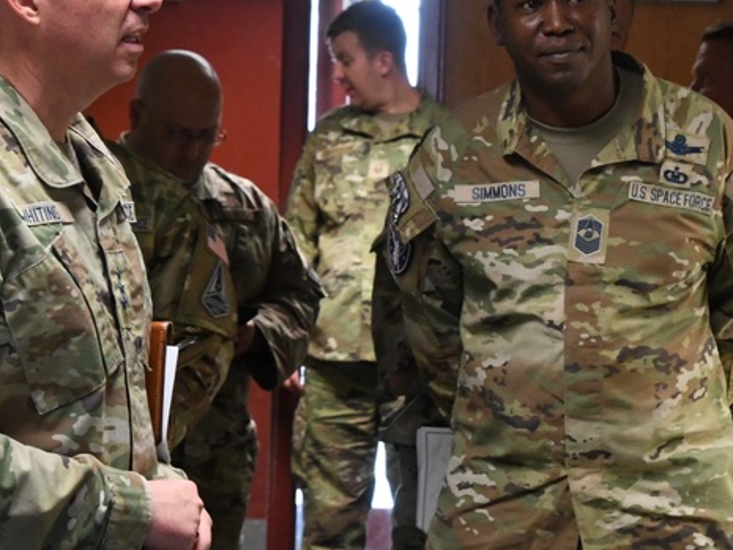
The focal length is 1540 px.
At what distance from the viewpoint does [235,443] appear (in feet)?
11.8

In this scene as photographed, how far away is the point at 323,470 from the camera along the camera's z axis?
451 centimetres

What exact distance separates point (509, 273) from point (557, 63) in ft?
1.14

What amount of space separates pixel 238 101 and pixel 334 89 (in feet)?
3.78

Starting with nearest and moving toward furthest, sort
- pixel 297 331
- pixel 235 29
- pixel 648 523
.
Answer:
pixel 648 523
pixel 297 331
pixel 235 29

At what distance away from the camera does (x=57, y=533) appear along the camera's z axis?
166 centimetres

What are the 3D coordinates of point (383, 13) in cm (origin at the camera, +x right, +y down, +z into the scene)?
(5, -79, 462)

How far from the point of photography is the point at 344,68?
184 inches

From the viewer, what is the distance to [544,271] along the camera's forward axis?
7.81ft

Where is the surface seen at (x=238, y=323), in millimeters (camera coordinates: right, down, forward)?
(-292, 112, 3569)

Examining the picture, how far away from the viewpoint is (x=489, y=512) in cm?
236

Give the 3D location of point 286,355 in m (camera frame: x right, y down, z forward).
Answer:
(-0.18, 0.18, 3.58)

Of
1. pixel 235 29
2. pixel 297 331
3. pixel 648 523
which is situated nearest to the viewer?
pixel 648 523

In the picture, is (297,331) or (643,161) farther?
(297,331)

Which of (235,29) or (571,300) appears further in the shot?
(235,29)

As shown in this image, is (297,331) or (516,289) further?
(297,331)

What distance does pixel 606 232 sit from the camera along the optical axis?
2385 millimetres

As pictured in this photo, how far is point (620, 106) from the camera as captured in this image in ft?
8.25

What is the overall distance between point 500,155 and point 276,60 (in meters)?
4.29

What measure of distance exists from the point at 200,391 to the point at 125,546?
1.53 metres

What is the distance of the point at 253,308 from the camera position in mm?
3643

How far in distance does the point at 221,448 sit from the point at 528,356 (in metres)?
1.38

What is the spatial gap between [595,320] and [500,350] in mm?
157
